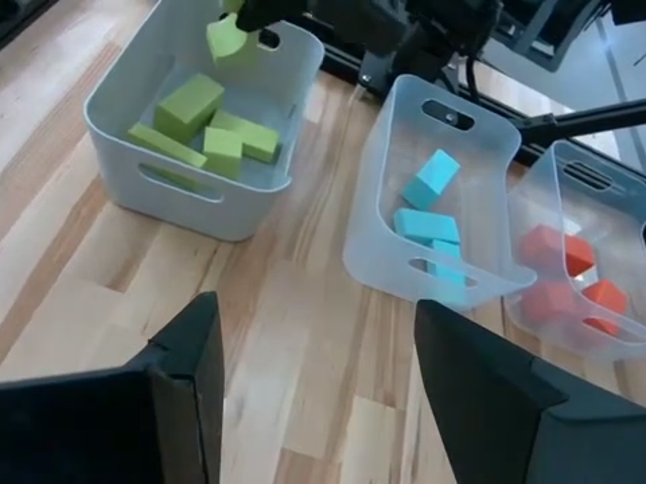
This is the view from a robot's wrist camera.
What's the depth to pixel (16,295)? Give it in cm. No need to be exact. 27
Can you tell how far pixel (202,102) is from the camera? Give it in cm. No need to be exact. 37
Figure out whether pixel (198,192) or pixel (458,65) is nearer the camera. pixel (198,192)
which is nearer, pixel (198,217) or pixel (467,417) pixel (467,417)
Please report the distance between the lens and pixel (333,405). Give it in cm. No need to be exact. 31
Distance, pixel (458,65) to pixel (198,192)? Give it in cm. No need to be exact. 38
